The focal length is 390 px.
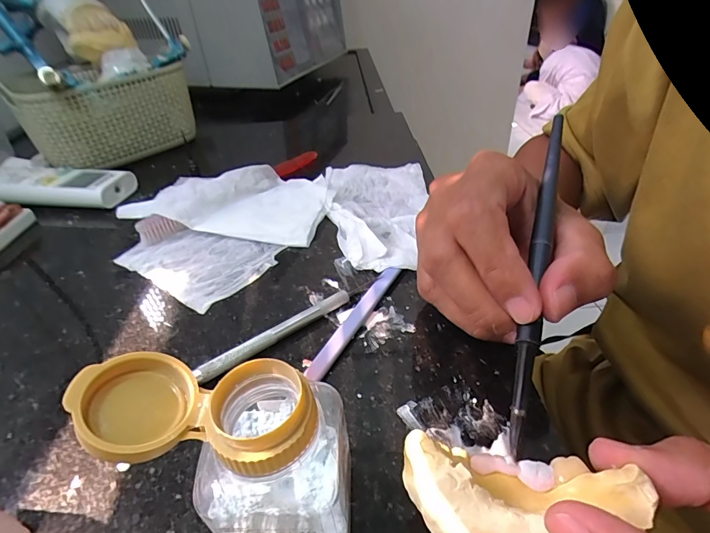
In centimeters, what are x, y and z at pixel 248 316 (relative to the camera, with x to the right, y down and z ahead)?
(-6.2, 2.9, 22.7)

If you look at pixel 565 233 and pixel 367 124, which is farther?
pixel 367 124

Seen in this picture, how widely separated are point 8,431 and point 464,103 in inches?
58.57

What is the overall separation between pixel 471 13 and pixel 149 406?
1.533 m

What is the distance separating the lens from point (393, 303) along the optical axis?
8.95 inches

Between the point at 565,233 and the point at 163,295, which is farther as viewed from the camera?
the point at 163,295

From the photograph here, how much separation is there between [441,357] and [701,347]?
182mm

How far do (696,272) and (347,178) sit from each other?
0.849 feet

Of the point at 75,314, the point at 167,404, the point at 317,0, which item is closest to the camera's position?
the point at 167,404

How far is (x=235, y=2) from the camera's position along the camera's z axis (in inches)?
19.63

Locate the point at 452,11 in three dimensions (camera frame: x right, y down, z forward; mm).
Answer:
(312, -815, 1239)

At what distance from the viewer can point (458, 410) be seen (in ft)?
0.563

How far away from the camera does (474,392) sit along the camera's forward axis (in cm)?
17.8

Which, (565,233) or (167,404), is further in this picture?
(565,233)

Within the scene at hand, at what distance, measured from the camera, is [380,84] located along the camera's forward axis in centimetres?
109.5

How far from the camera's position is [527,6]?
4.583ft

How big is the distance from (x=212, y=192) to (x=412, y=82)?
1.080 metres

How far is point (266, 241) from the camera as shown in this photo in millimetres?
282

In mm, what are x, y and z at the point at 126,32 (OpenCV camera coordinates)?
(-239, -245, 405)

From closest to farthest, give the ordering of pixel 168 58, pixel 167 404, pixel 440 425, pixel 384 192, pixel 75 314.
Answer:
pixel 167 404, pixel 440 425, pixel 75 314, pixel 384 192, pixel 168 58

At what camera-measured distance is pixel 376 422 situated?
0.169 meters

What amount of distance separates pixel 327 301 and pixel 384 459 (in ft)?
0.302

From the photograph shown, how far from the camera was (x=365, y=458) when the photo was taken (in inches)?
6.21
